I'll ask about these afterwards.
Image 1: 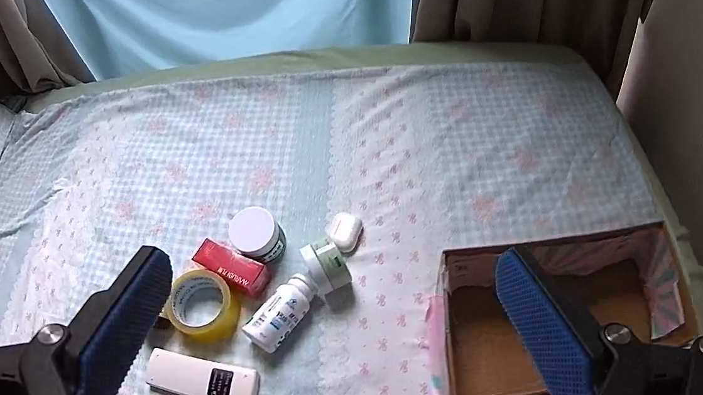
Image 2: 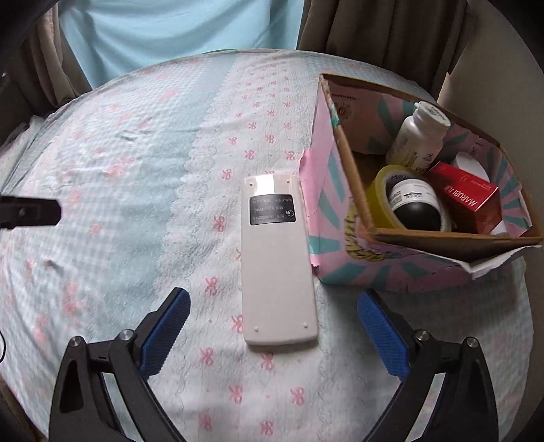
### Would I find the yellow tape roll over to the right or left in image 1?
Left.

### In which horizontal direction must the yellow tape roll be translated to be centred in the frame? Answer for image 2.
Left.

